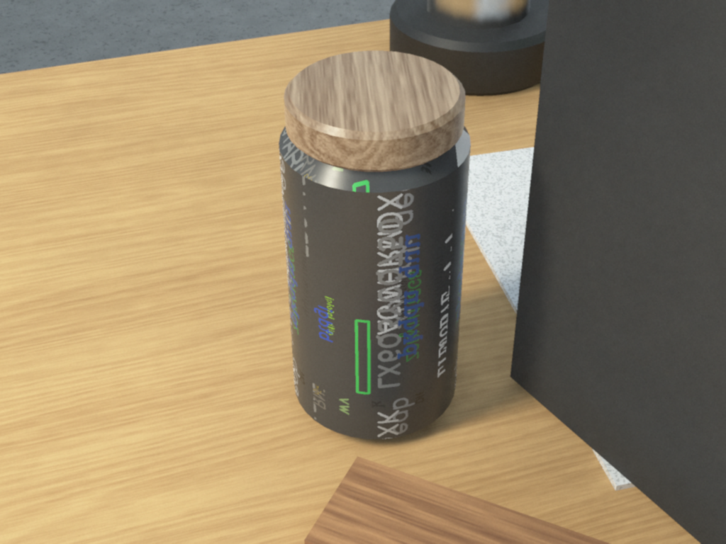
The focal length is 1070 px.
the jar @ <374, 239> depth estimate - 36.0 cm
distance between the jar @ <374, 239> and pixel <344, 373> - 6.4 cm
straight-line distance pixel <306, 540> to pixel <526, 52> - 37.4 cm
distance camera to pixel <526, 52> - 63.5 cm
